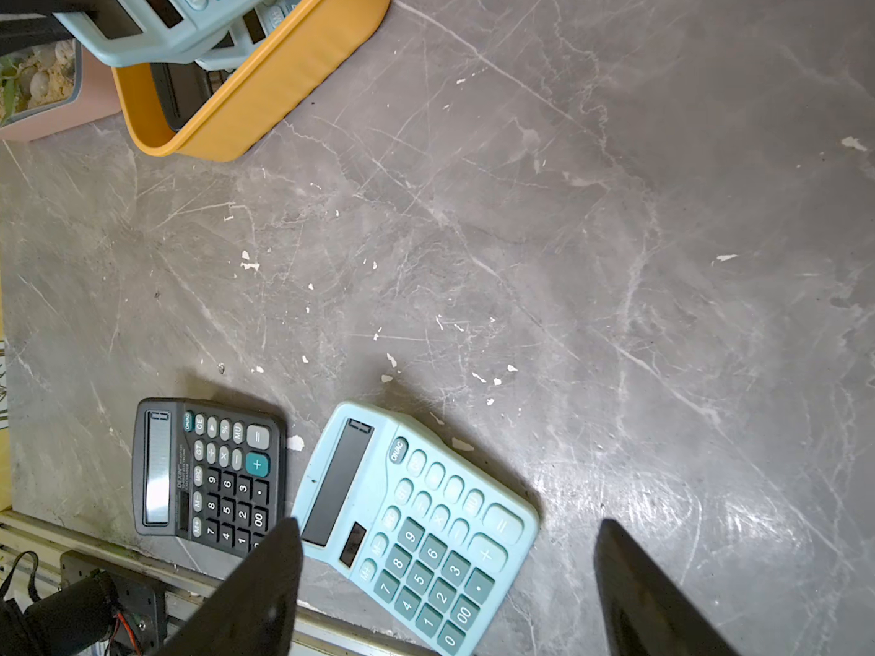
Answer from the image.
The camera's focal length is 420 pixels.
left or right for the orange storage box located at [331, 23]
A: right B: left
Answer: B
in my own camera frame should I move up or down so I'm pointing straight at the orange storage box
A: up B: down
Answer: A
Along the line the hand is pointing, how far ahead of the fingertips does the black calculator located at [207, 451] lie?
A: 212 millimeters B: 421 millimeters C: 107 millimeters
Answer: A
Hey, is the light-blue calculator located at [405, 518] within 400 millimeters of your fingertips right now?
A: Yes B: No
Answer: A
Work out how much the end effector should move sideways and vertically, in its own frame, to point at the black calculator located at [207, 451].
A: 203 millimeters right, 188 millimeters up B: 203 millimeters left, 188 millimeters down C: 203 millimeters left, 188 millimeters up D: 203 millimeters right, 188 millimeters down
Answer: B
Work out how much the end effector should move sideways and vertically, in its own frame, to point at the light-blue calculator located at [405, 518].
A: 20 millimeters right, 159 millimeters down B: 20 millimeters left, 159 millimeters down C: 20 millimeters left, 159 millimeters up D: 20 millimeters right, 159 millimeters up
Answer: B
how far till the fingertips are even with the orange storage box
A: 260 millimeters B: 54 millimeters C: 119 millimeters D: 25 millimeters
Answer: A
